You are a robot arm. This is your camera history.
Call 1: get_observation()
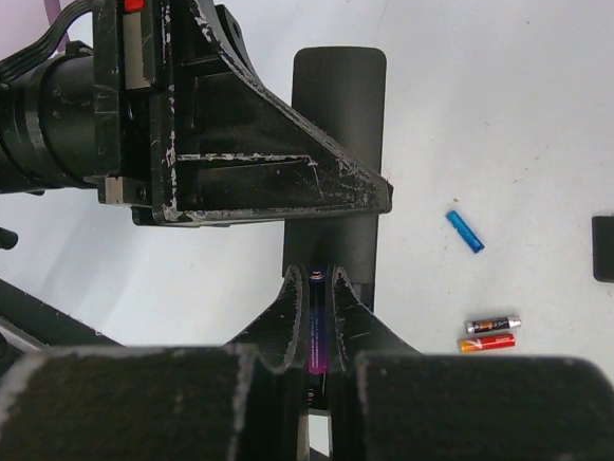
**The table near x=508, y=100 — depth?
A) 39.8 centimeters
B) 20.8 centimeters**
A

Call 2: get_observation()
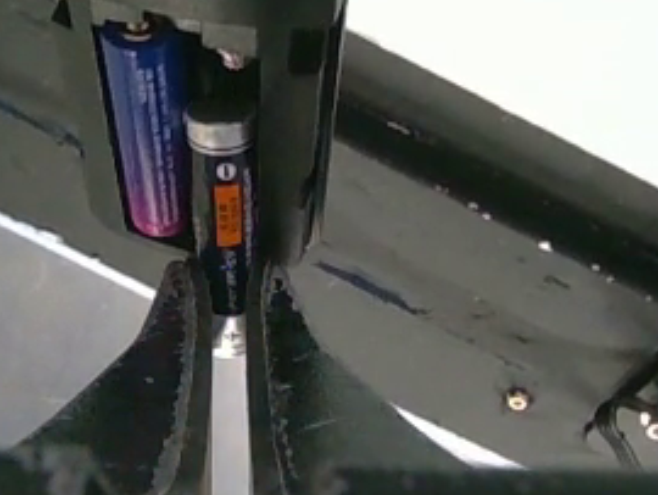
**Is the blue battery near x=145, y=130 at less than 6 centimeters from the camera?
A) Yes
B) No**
B

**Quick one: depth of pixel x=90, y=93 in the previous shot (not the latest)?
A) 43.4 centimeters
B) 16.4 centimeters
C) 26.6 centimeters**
B

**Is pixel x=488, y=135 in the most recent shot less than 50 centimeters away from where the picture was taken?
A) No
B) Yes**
B

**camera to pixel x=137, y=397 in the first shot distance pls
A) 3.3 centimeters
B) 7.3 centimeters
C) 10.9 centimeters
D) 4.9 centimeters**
A

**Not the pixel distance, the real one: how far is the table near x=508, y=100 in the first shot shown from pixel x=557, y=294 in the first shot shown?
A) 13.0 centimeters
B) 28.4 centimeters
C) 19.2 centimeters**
C

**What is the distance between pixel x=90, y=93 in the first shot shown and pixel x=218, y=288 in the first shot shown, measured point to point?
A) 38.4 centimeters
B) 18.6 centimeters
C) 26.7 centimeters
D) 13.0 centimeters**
C

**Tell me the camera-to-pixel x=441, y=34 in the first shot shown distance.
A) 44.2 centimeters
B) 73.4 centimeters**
A

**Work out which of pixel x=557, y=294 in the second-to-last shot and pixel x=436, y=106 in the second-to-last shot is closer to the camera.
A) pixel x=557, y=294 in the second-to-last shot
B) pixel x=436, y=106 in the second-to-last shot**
A

